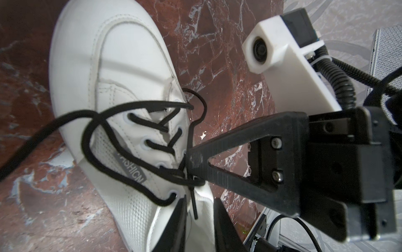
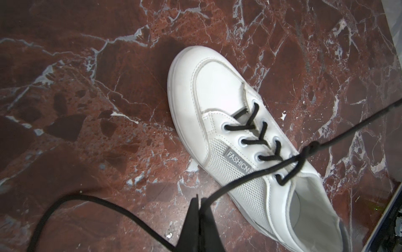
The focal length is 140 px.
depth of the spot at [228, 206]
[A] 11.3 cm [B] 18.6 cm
B
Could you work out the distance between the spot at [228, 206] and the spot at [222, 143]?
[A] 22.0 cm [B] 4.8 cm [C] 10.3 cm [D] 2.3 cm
C
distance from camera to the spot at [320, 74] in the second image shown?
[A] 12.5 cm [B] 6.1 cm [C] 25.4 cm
C
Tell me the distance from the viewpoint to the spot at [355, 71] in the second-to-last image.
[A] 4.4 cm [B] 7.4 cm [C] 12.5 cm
C
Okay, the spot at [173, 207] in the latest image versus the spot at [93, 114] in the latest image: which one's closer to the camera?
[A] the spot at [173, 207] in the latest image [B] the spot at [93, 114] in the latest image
B
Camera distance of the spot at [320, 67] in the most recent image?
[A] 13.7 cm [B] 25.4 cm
B
